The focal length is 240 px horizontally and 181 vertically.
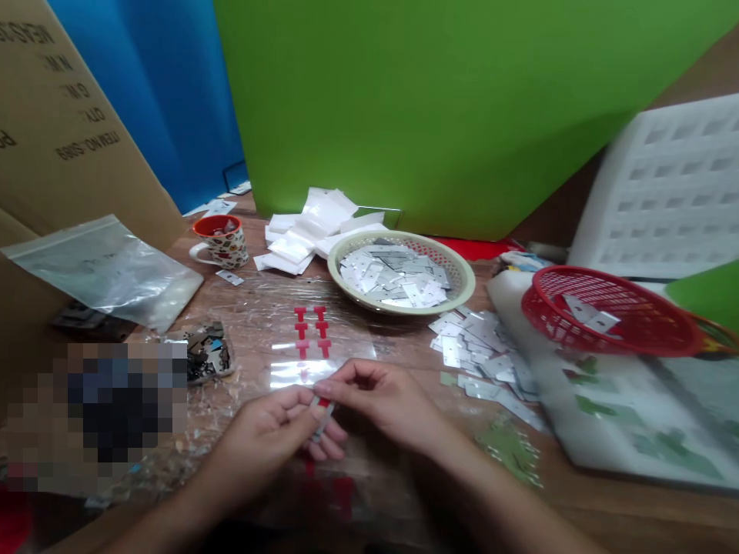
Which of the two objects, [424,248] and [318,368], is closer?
[318,368]

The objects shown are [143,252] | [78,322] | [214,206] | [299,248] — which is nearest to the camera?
[78,322]

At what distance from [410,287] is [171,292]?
401 millimetres

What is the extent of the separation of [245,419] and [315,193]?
0.51 m

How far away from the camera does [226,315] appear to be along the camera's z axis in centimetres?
36.8

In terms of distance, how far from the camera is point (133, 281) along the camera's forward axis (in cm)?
29.5

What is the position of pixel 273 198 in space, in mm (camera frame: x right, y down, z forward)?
(-214, -237, 513)

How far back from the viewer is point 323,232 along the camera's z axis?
501 millimetres

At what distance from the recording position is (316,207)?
0.50 m

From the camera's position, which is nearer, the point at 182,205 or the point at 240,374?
the point at 240,374

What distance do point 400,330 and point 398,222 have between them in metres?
0.33

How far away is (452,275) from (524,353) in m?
0.18

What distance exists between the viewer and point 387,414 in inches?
8.20

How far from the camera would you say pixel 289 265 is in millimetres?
454

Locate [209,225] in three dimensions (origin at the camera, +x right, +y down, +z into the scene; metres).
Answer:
(-0.281, -0.123, 0.379)

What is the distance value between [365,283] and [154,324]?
13.54 inches

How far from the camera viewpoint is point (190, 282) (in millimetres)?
375

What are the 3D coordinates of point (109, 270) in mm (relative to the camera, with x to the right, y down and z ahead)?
(-376, -12, 281)

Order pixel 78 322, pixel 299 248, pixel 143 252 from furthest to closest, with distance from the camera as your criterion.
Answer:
1. pixel 299 248
2. pixel 143 252
3. pixel 78 322

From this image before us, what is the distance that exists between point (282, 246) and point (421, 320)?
314 millimetres

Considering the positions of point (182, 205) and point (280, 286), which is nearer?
point (280, 286)

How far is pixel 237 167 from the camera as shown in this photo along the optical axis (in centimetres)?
62.6

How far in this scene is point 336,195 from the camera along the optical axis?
51.7 centimetres
